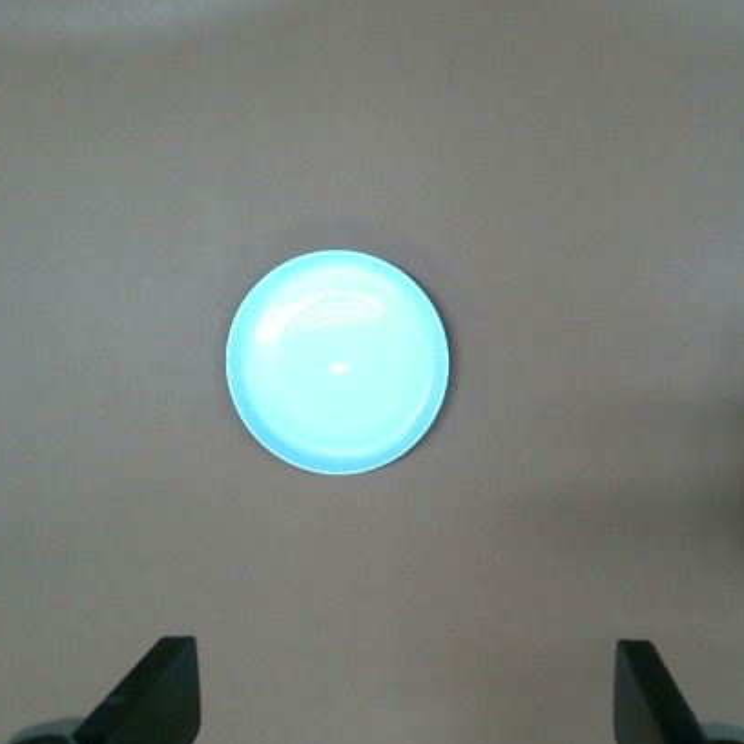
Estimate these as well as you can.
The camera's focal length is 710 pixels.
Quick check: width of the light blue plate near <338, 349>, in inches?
about 7.3 inches
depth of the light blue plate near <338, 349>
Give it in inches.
about 23.5 inches
